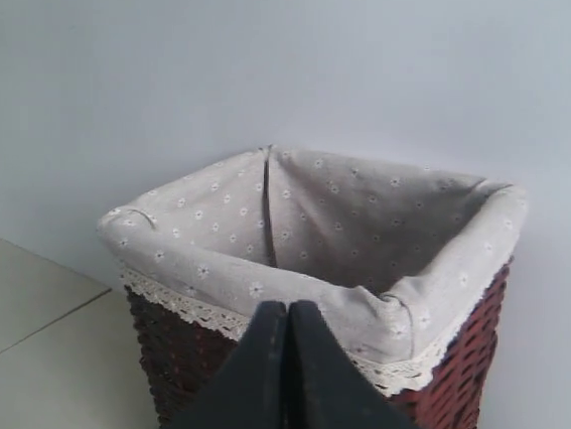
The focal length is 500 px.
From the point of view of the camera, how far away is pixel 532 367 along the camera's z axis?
0.51 meters

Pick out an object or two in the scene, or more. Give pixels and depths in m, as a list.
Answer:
- wicker basket (457,401): 0.387 m

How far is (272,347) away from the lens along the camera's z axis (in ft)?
0.30

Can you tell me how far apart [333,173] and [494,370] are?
0.899 feet

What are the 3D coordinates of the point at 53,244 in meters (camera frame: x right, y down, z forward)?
(-0.522, 0.067, 1.129)

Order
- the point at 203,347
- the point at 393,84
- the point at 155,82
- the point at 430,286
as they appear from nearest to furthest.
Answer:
the point at 430,286 → the point at 203,347 → the point at 393,84 → the point at 155,82

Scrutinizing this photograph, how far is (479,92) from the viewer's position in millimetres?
451

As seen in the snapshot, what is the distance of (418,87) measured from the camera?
1.587 ft

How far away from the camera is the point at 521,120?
43.6 centimetres

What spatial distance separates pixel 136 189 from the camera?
0.84 m

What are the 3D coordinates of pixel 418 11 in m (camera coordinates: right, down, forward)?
(0.123, -0.188, 0.456)

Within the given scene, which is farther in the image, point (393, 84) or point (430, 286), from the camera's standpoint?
point (393, 84)

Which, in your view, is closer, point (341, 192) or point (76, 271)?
point (341, 192)

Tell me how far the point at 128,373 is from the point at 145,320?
411 mm

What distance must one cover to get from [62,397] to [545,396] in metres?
0.66

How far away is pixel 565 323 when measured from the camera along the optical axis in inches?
18.64

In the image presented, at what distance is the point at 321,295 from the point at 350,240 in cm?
27.8

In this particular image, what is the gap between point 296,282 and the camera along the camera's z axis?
307 mm
